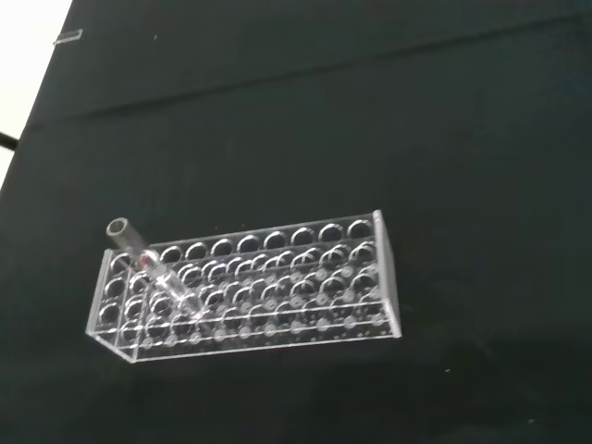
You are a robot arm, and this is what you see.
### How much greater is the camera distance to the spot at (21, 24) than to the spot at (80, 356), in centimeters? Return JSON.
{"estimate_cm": 31.3}

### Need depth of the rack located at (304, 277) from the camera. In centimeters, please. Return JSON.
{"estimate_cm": 47.3}

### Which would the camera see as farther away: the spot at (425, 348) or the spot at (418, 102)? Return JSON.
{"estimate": "spot at (418, 102)"}

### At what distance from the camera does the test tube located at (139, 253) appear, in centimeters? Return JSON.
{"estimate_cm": 43.8}

